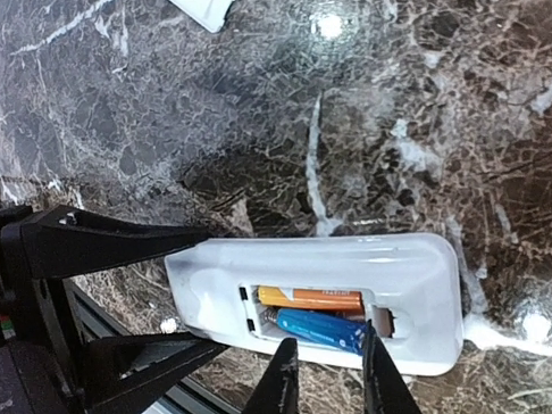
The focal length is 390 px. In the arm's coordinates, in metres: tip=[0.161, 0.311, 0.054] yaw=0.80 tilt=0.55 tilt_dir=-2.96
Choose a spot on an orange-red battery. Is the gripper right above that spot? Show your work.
Orange-red battery: at (312, 299)
Spot straight below the gripper: (368, 308)
Error right in the image ≈ -0.020 m
Error up in the image ≈ -0.001 m
Image right, in the arm's axes = (cos(yaw), sin(yaw)) = (cos(0.80), sin(0.80)) = (0.697, 0.717)
Image up, in the arm's axes = (-sin(yaw), cos(yaw)) = (-0.717, 0.697)
Move = error right × image right + error up × image up = -0.020 × (0.697, 0.717) + (-0.001) × (-0.717, 0.697) = (-0.013, -0.015) m
Target = tip + move = (0.161, 0.311) + (-0.013, -0.015) = (0.148, 0.296) m
Distance to move = √((-0.013)² + (-0.015)²) = 0.01985 m
Lined up (within 0.02 m)? 0.01985 < 0.02, so yes
